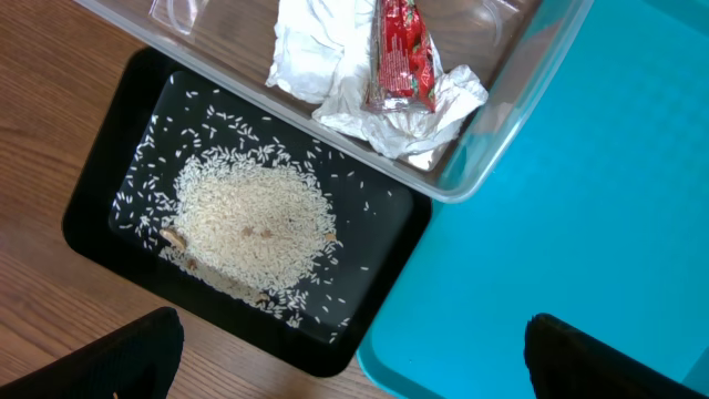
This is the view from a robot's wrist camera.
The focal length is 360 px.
<question>closest to fingertips? the red wrapper / the black tray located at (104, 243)</question>
<answer>the red wrapper</answer>
